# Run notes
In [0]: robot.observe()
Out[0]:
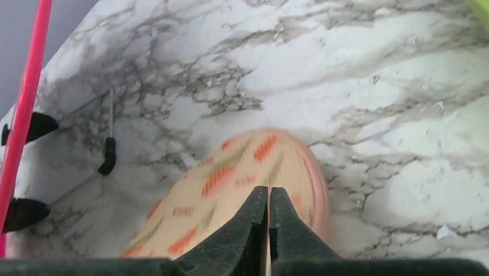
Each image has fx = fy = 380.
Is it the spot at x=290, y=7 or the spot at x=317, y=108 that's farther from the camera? Farther: the spot at x=290, y=7
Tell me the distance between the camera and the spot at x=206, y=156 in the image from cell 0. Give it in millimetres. Maybe 347 mm.
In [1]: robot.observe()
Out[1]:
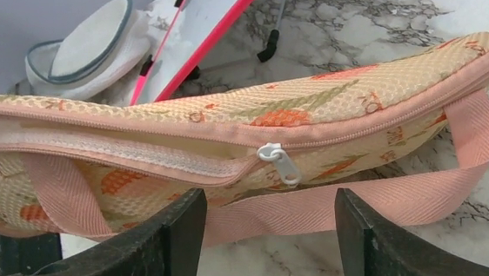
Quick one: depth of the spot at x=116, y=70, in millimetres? Roughly 504 mm.
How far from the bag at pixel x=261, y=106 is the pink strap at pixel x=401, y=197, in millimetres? About 74 mm.
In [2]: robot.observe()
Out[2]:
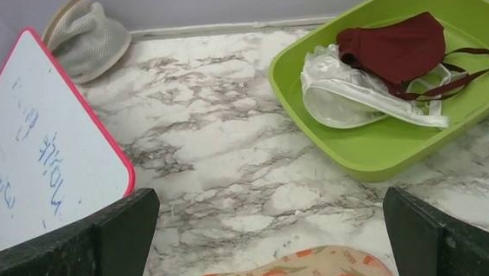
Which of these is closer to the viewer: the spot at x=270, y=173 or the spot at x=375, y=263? Looks like the spot at x=375, y=263.
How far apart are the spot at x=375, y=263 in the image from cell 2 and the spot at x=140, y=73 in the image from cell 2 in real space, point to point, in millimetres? It comes to 595 mm.
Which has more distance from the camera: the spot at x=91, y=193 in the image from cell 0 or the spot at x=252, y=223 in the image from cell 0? That's the spot at x=91, y=193 in the image from cell 0.
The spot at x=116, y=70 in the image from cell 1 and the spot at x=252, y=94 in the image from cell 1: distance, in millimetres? It comes to 387 mm.
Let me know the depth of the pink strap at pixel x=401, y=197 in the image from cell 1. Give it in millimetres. That's 161 mm.
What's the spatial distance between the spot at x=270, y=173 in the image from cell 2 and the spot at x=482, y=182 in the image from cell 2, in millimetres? They're about 296 mm apart.
